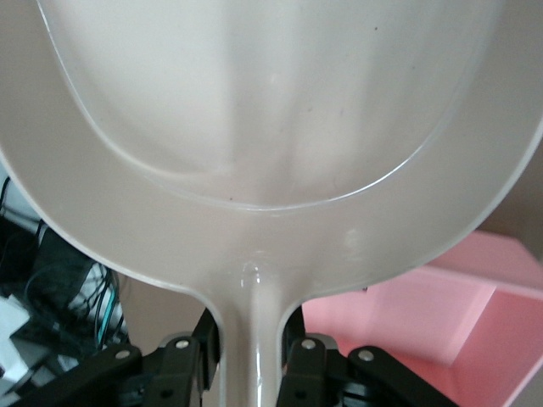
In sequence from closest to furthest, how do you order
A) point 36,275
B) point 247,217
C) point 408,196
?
point 408,196 < point 247,217 < point 36,275

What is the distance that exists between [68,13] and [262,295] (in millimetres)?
155

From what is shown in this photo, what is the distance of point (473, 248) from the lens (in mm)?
318

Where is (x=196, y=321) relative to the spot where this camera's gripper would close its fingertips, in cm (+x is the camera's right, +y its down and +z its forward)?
(-12.3, 13.5, 39.8)

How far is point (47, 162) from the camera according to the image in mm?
137

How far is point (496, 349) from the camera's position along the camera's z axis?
1.138 ft

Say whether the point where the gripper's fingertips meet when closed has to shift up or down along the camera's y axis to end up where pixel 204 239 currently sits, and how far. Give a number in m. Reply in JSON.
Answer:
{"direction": "up", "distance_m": 0.046}

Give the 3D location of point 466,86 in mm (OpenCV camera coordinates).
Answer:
(87, -55, 148)

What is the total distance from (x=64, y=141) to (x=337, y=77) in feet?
0.434

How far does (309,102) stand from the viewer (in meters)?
0.169

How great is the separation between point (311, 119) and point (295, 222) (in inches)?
2.17

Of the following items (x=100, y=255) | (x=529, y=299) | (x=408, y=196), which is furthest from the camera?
(x=529, y=299)

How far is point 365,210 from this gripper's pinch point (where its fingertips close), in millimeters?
83

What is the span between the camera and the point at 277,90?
167mm

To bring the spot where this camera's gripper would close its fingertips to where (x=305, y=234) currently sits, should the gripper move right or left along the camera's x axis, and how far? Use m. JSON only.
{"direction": "right", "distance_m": 0.026}

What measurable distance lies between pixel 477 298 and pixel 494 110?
332mm

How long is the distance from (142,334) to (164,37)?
0.607m

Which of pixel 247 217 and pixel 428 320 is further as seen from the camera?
pixel 428 320

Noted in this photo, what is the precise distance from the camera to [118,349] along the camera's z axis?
4.34 inches

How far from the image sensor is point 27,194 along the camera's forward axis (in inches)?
4.92

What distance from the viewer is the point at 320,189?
0.182 meters

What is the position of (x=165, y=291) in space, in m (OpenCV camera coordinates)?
(-0.182, 0.141, 0.550)

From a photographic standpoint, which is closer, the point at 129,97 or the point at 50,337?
the point at 129,97

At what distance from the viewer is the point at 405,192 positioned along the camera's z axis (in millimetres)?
160

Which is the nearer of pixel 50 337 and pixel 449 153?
pixel 449 153

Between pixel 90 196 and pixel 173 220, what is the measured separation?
0.129 ft

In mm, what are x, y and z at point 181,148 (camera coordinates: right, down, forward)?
(-50, -32, 177)
